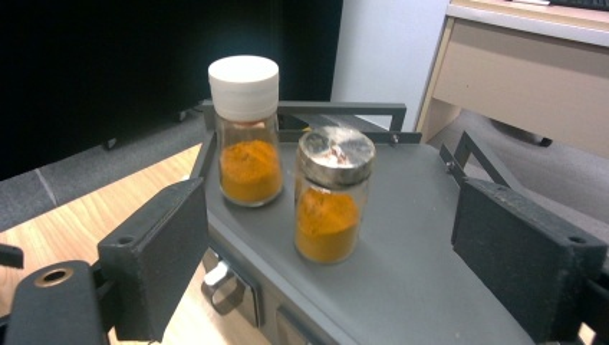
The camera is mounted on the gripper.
Input: Which side of the shorter metal-capped jar at (336,153), right or left from the camera's view, can a gripper come in from sideways with no risk of bumping the taller white-capped jar at (244,75)?
(1) right
(2) left
Output: (1)
Input: If you edit the photo so the shorter metal-capped jar at (336,153) and the taller white-capped jar at (244,75) trade places, would the taller white-capped jar at (244,75) then be on the left or right of the shorter metal-capped jar at (336,153)?
(1) right
(2) left
Output: (1)
Input: If this image loads line by line from the top down, which of the shorter metal-capped jar at (336,153) or the taller white-capped jar at (244,75) appears on screen first?
(1) the taller white-capped jar
(2) the shorter metal-capped jar
Output: (1)
